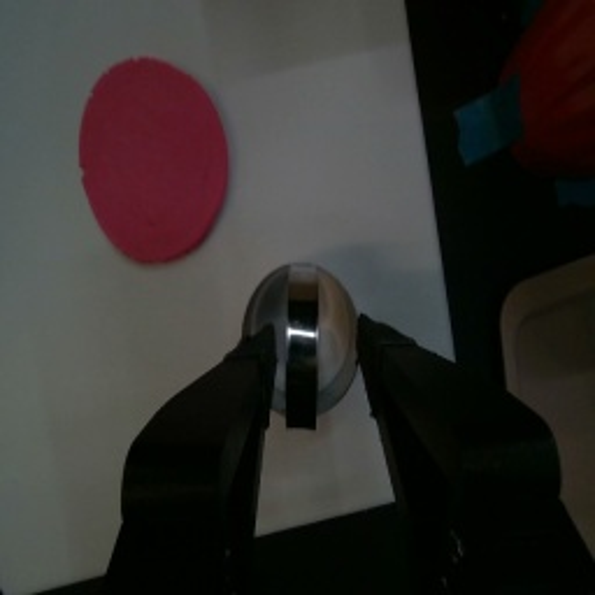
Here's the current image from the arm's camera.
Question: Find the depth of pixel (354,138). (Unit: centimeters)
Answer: 19.4 centimeters.

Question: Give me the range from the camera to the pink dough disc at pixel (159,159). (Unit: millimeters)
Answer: 188 millimeters.

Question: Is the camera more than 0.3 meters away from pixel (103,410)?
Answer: No.

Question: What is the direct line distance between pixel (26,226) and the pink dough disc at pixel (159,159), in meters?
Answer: 0.080 meters.

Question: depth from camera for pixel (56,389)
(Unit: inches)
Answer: 7.8 inches.

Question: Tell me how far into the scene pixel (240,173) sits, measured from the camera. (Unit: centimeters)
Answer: 19.5 centimeters.

